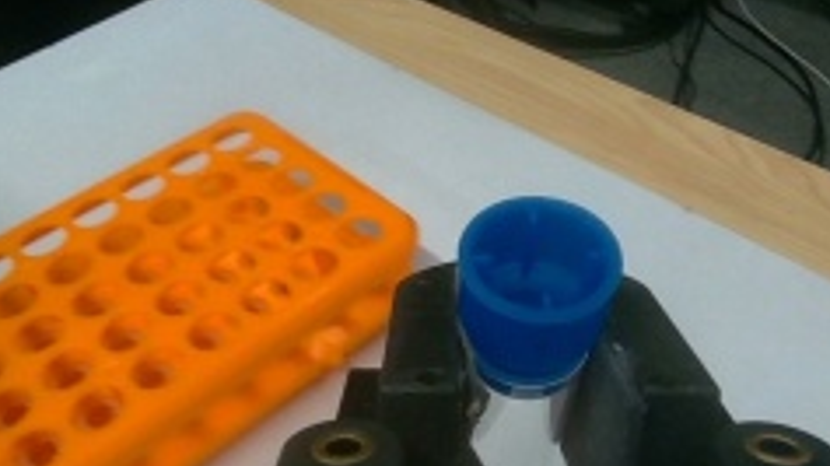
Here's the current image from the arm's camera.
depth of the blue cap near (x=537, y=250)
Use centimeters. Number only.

9

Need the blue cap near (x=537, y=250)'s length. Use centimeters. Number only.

2

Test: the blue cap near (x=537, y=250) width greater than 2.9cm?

no

